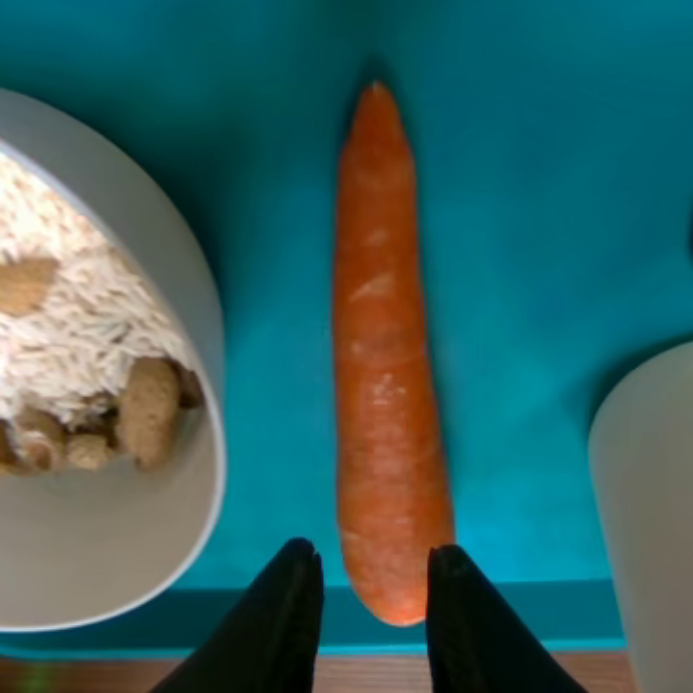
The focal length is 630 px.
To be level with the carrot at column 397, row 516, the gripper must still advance 44 mm.
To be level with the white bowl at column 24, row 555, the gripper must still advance 40 mm.
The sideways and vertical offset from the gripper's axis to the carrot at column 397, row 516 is 6 mm to the right and 28 mm down.
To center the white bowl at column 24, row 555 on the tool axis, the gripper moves 83 mm to the left and 37 mm down.
